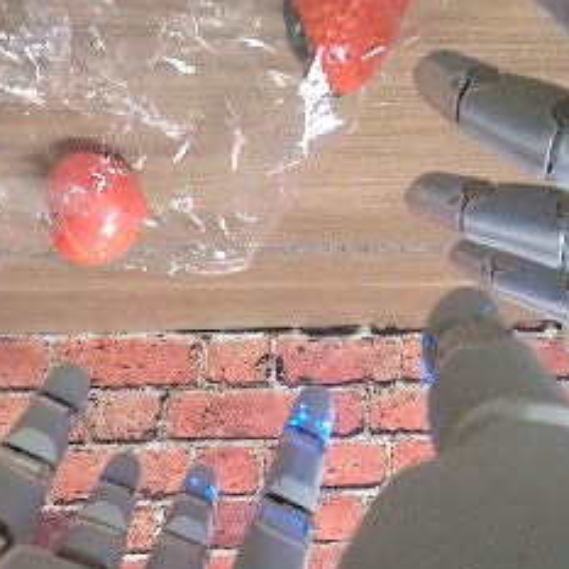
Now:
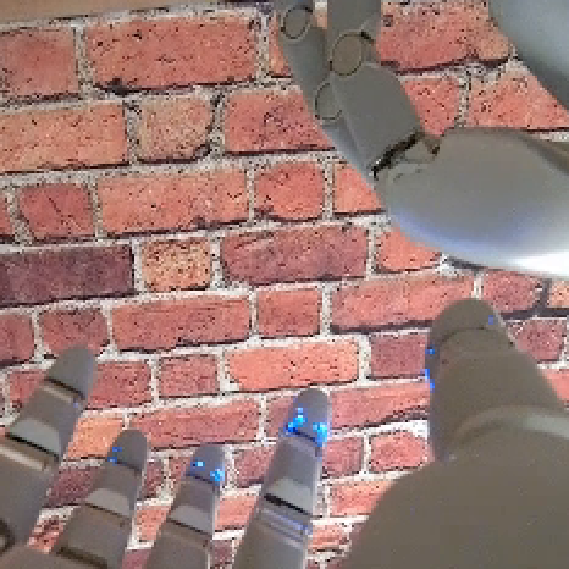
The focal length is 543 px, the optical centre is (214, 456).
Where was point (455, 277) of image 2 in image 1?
hidden
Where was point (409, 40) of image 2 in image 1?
[318, 363]
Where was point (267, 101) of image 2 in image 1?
[205, 400]
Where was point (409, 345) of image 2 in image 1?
out of view
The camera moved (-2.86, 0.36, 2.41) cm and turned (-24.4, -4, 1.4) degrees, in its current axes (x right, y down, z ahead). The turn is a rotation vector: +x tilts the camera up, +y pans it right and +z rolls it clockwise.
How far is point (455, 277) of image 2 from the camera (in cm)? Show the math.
In image 1: hidden, so can't triangulate
Depth by eye ≈ 70.7 cm
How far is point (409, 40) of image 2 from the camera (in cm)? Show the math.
In image 1: (318, 363)
Lens distortion: small, but non-square pixels can throw off triangulation
Depth by eye ≈ 60.2 cm
